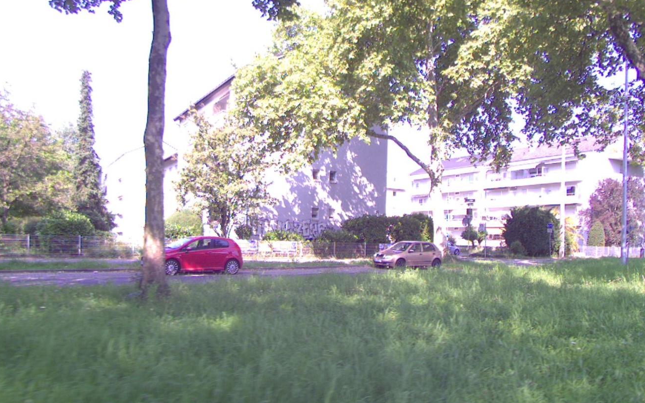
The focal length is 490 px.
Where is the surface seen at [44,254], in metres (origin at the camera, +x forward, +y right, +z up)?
(17.71, -10.64, -1.94)

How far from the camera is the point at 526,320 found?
644cm

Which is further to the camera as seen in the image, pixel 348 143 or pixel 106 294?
pixel 348 143

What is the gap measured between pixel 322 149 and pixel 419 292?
29.3 metres

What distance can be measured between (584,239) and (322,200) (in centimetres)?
3341

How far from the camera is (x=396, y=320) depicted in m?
6.11

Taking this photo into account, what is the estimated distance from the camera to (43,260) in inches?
686

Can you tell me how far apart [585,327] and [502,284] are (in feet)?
13.7

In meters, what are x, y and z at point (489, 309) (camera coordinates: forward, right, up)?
(6.99, 2.35, -1.47)

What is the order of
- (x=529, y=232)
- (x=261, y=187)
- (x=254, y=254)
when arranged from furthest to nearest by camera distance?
(x=529, y=232) → (x=261, y=187) → (x=254, y=254)

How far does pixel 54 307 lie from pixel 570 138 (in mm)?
15137

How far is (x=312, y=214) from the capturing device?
3658cm

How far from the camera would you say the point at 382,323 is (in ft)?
17.9

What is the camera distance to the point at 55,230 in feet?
71.6

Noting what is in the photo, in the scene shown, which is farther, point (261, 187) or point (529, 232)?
point (529, 232)

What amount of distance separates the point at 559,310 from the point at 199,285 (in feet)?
18.7

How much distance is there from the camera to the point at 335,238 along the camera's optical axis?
103ft

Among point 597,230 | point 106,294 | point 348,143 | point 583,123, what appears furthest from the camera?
point 597,230

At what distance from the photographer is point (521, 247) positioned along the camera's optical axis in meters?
43.9

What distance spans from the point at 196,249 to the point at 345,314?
1376 centimetres

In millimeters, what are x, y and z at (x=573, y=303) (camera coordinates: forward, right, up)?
(7444, 3721, -1473)

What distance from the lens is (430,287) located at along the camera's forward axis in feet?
29.4
